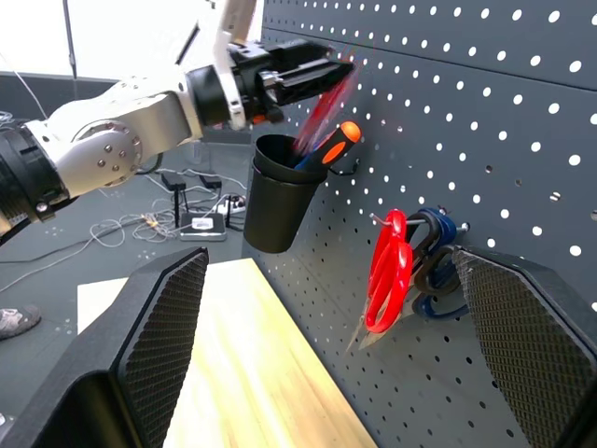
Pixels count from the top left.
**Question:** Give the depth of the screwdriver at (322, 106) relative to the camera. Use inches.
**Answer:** It's about 13.5 in away.

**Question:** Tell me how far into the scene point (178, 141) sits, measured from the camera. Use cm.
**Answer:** Somewhere near 30.0 cm.

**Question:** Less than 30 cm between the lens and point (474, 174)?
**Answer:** yep

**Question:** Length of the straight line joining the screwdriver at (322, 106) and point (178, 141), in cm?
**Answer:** That's roughly 13.5 cm.

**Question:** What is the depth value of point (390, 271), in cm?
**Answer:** Roughly 23.2 cm from the viewpoint.

